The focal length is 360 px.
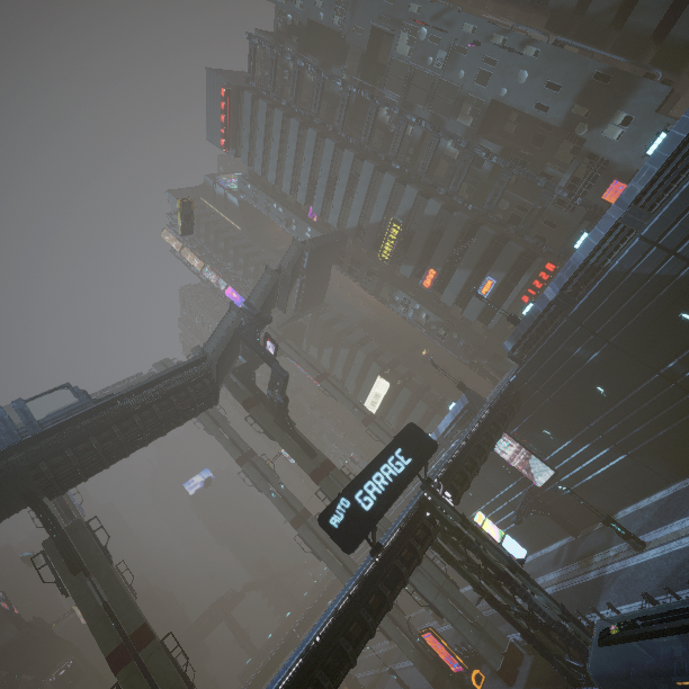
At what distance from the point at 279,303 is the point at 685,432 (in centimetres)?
3592

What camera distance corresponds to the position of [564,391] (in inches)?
1017

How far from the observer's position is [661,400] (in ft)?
72.4

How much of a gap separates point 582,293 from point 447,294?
55.1ft

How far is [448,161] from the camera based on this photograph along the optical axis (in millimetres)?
37030

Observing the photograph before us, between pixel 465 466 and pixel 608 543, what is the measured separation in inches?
535

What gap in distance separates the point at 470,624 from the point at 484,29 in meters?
46.7

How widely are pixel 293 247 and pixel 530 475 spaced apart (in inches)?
1352

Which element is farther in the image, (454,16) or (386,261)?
(386,261)

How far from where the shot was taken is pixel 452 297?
39.5 metres

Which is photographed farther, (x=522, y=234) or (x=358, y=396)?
(x=358, y=396)

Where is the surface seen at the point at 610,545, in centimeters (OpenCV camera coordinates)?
(1865, 1410, 2483)

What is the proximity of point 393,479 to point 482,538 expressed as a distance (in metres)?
6.74

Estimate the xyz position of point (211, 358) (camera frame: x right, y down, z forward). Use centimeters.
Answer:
(-1016, 109, 2755)

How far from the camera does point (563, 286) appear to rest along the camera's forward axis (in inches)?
931

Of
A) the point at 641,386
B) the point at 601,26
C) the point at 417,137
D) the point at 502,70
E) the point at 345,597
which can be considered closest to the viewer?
the point at 345,597

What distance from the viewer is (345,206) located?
44.5m

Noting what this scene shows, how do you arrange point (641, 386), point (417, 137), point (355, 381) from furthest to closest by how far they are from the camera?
point (355, 381)
point (417, 137)
point (641, 386)

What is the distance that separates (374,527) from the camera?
51.3ft

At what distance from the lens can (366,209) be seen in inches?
1676

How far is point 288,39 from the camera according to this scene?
43.3 metres

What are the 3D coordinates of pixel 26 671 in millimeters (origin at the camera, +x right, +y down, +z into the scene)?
(-49849, 51264, 56695)
